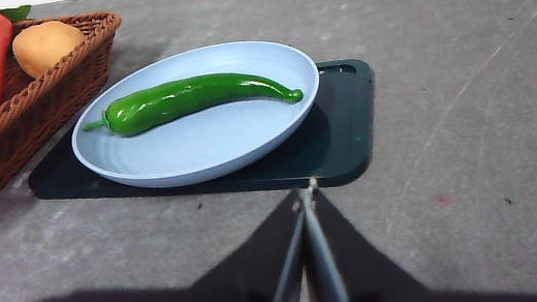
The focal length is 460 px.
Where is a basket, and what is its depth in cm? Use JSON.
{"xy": [38, 106], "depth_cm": 38.6}
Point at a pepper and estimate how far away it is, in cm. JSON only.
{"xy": [141, 111], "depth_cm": 38.2}
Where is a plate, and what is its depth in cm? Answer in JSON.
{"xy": [206, 145], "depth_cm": 36.3}
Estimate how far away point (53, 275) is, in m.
0.291
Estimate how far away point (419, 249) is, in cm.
25.6
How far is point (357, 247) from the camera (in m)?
0.094
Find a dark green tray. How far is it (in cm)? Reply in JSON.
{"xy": [329, 148], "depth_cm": 33.6}
